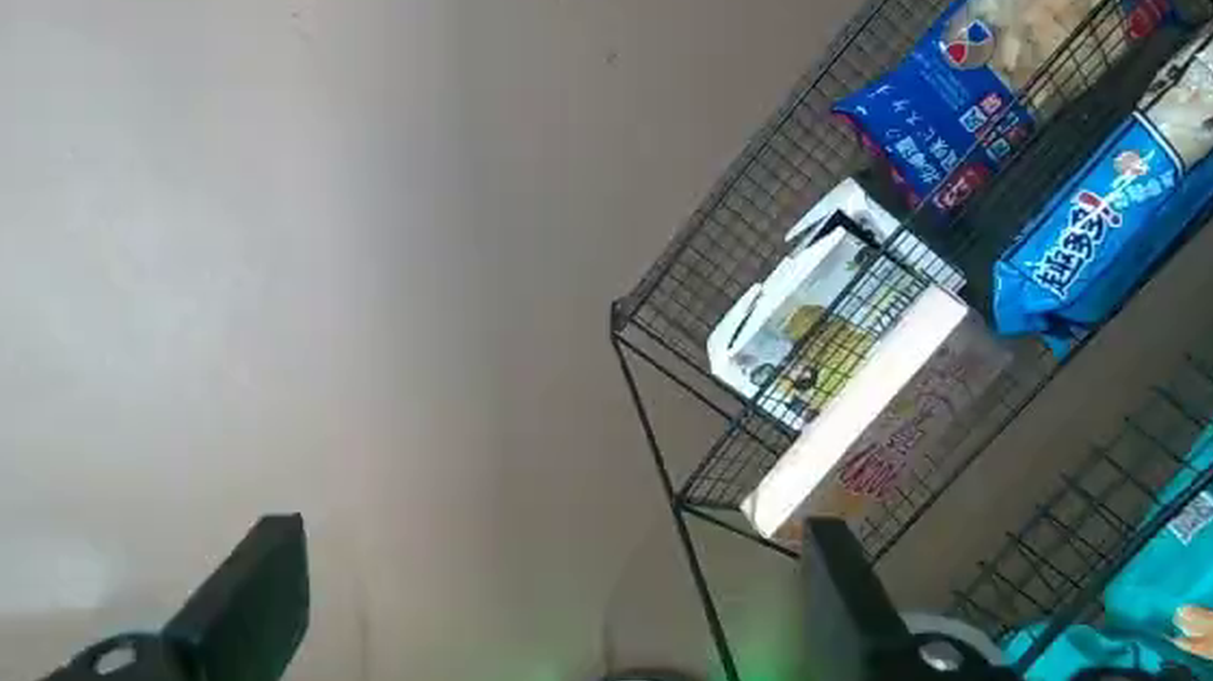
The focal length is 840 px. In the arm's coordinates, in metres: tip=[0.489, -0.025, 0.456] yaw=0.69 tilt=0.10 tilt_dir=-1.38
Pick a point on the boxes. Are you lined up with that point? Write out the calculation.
Boxes: at (863, 377)
Spot straight below the gripper: (626, 180)
Error right in the picture ≈ 0.123 m
Error up in the picture ≈ -0.071 m
Picture right, in the arm's axes = (cos(yaw), sin(yaw)) = (cos(0.69), sin(0.69)) = (0.771, 0.637)
Picture up, in the arm's axes = (-sin(yaw), cos(yaw)) = (-0.637, 0.771)
Move = error right × picture right + error up × picture up = 0.123 × (0.771, 0.637) + (-0.071) × (-0.637, 0.771) = (0.140, 0.024) m
Goal = tip + move = (0.489, -0.025) + (0.140, 0.024) = (0.629, -0.001) m
Distance to move = √(0.140² + 0.024²) = 0.142 m
Lined up (within 0.02 m)? 0.142 ≥ 0.02, so no
